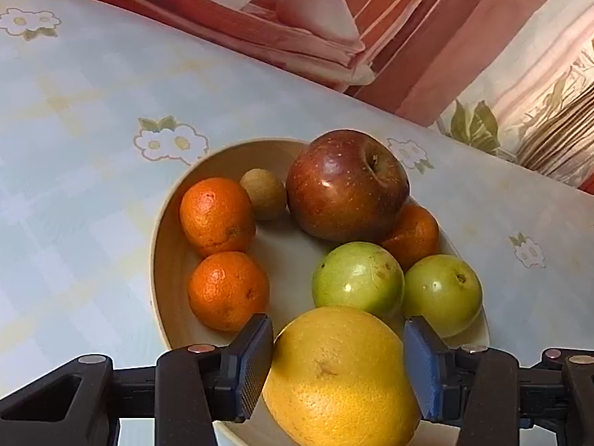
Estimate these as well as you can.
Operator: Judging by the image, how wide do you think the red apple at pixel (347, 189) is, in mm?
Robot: 62 mm
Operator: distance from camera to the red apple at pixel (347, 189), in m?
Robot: 0.250 m
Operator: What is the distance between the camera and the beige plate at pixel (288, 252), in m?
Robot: 0.267 m
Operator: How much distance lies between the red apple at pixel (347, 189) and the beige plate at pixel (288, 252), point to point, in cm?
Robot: 4.9 cm
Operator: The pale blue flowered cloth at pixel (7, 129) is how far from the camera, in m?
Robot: 0.219 m
